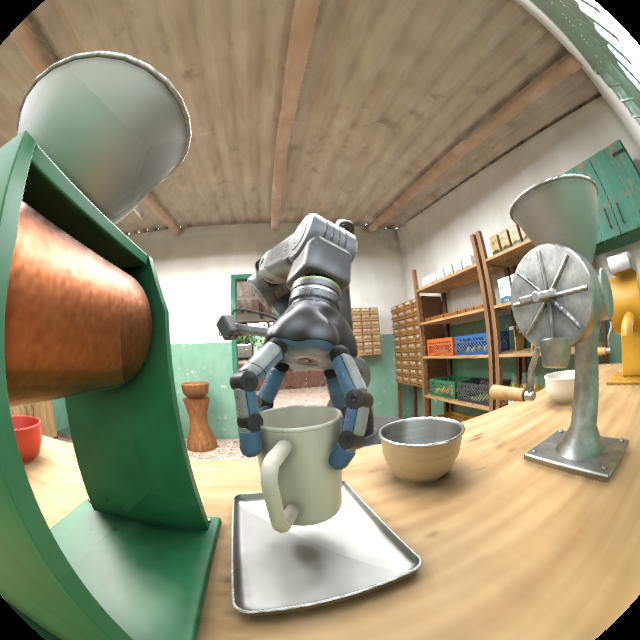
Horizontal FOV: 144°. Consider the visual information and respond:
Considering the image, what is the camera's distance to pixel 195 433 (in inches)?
94.70

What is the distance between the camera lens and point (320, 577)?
139 millimetres

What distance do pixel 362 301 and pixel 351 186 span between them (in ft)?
5.11

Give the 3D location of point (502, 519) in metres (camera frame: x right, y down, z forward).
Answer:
(0.197, 0.215, 0.162)

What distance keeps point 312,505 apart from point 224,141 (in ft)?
7.18

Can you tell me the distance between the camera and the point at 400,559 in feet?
0.49

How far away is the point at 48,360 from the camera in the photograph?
0.255 feet

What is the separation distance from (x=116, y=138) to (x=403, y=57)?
1625mm

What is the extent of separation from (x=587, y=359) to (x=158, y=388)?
525mm

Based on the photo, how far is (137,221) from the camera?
2.66 m

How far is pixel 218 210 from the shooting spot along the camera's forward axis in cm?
284.3

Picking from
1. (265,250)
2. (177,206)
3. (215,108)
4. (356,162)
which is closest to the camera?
(215,108)

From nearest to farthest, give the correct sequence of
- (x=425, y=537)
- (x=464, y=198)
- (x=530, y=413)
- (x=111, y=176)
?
(x=111, y=176) < (x=425, y=537) < (x=530, y=413) < (x=464, y=198)

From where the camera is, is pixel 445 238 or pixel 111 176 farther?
pixel 445 238

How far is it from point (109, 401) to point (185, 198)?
295.7 centimetres

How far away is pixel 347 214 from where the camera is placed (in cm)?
318.6

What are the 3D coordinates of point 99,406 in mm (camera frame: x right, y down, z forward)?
(-230, 90, 184)

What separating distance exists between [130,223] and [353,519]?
150.54 inches

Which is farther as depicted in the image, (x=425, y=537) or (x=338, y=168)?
(x=338, y=168)

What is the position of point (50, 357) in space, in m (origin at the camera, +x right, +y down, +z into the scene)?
(-0.143, 0.020, 0.079)

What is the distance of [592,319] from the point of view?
153 mm

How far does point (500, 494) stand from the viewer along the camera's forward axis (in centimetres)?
20.8

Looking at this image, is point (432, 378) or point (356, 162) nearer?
point (356, 162)
